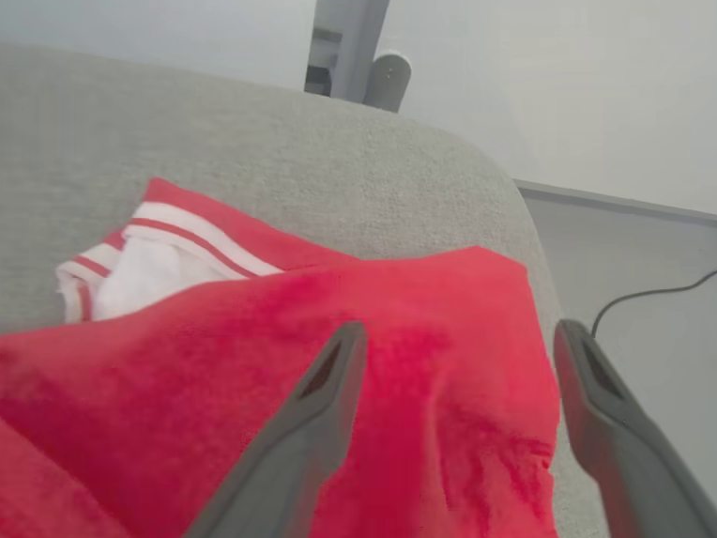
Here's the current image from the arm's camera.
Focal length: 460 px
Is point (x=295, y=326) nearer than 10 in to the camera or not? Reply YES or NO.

YES

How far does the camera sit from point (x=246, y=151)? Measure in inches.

12 in

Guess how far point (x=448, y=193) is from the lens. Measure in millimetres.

327 mm

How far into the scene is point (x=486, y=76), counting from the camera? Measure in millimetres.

596 mm

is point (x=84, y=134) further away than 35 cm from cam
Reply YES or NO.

NO

